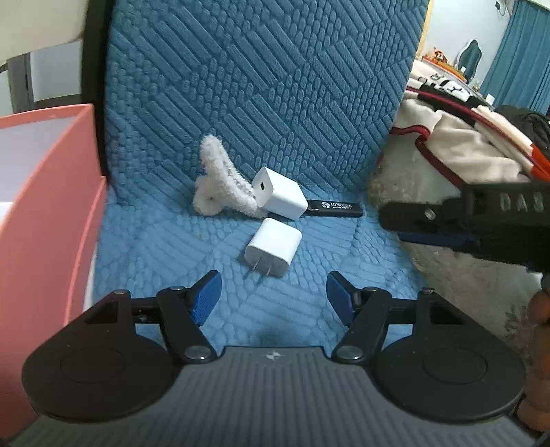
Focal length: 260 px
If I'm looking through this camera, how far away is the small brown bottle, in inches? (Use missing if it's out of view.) missing
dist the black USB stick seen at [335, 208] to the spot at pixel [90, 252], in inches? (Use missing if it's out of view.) around 11.3 inches
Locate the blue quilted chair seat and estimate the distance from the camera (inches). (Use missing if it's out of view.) [165, 248], 9.1 inches
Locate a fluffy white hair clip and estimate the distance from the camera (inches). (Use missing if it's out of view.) [220, 186], 9.9 inches
